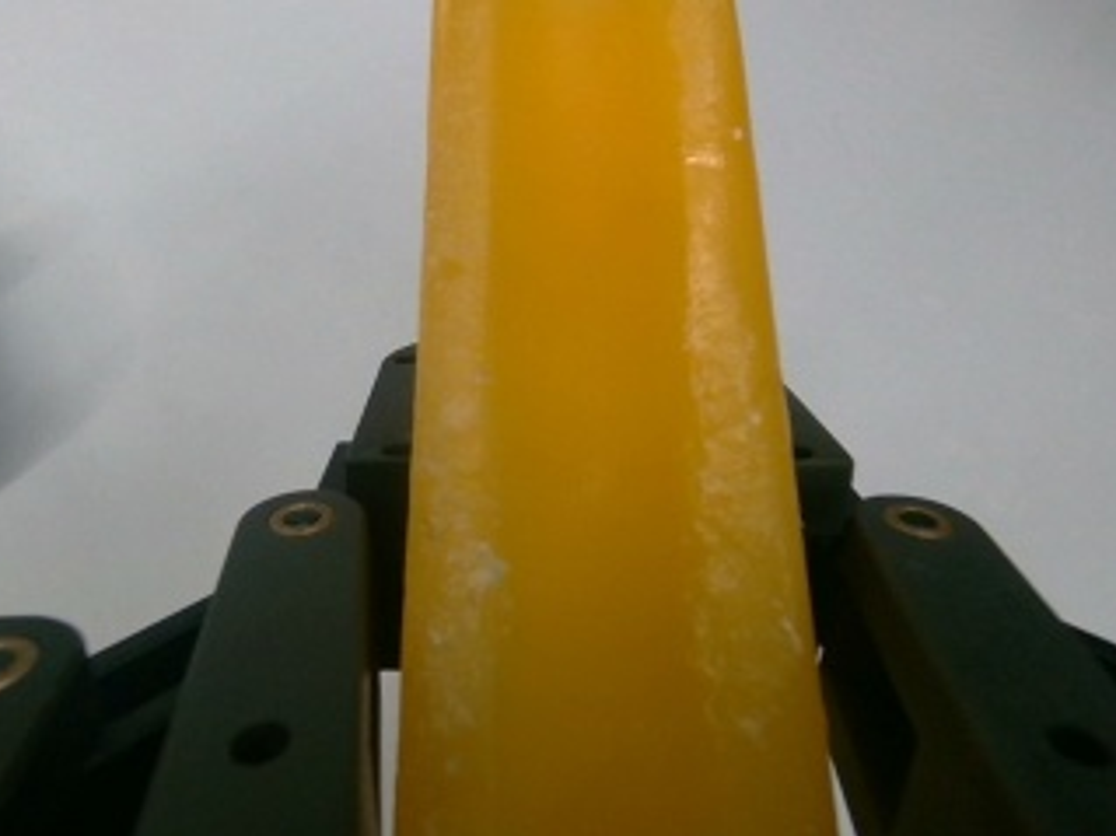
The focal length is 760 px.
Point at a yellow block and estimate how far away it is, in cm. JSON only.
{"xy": [613, 701], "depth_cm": 6.6}
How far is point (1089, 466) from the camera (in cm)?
24.0
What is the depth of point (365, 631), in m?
0.065
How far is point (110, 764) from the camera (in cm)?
6.3
